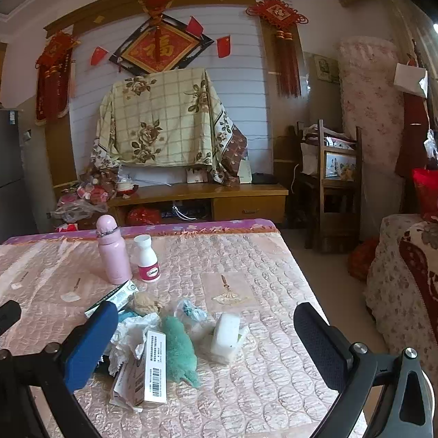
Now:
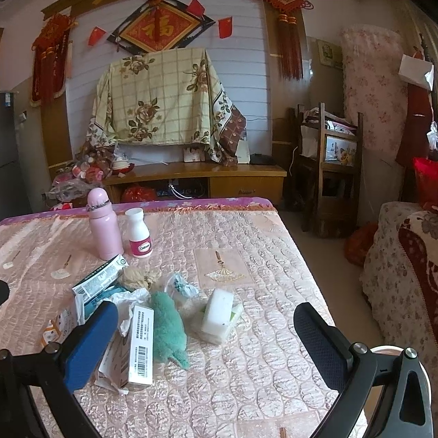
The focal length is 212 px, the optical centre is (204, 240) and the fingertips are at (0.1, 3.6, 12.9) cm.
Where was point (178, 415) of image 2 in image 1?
[190, 430]
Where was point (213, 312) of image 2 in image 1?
[221, 334]
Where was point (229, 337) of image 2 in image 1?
[237, 357]
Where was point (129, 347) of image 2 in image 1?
[143, 369]
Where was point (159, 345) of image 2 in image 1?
[171, 366]
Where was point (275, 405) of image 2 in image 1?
[280, 418]
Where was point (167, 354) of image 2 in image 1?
[180, 374]
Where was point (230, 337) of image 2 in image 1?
[237, 357]
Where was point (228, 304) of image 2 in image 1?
[235, 326]
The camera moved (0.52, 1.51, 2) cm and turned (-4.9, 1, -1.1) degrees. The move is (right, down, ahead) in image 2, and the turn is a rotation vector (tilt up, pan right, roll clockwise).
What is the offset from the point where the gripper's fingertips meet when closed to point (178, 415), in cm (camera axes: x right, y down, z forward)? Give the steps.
Same point in image 1: (190, 430)
Lens distortion: too large to triangulate
Depth by eye ≈ 18.7 cm
Right of the camera ≈ -3.0 cm
Down from the camera ≈ 20.8 cm
From the fingertips = (right, down, depth) - fingertips = (-3.0, 20.8, 18.7) - (0.1, 3.6, 12.9) = (-3.1, 17.2, 5.8) cm
If I closed now, would that point be between the fingertips? no
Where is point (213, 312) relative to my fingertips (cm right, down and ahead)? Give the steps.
Same point in image 1: (221, 334)
Lens distortion: small
Corrected for the turn = (221, 334) rotated by (4.9, -1, 1.1) degrees = (215, 313)
Disparity in x = 215 - 213 = 2 px, too small to triangulate
Depth by eye ≈ 25.8 cm
Right of the camera ≈ 1.2 cm
Down from the camera ≈ 9.1 cm
From the fingertips = (right, down, depth) - fingertips = (1.2, 9.1, 25.8) - (0.1, 3.6, 12.9) = (1.1, 5.5, 12.9) cm
If I closed now, would that point be between the fingertips? no
